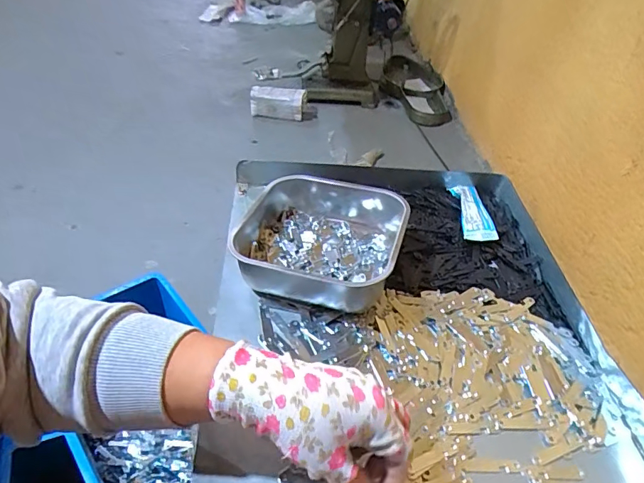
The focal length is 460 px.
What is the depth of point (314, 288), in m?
0.51
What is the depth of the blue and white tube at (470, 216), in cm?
63.4
